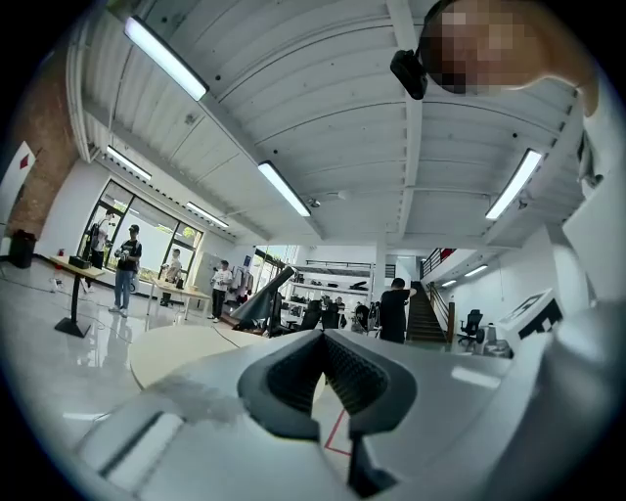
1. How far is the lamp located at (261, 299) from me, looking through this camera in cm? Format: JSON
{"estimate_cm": 52}
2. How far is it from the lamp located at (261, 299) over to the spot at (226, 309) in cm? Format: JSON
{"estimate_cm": 442}
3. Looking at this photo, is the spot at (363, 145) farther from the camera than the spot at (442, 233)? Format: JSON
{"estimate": false}
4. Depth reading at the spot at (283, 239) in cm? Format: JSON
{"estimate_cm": 371}
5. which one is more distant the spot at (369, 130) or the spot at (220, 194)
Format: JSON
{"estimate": "spot at (220, 194)"}
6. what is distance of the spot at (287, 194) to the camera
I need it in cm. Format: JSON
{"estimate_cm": 176}
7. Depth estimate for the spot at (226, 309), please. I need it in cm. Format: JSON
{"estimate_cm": 385}
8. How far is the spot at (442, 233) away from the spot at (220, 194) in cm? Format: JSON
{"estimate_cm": 428}
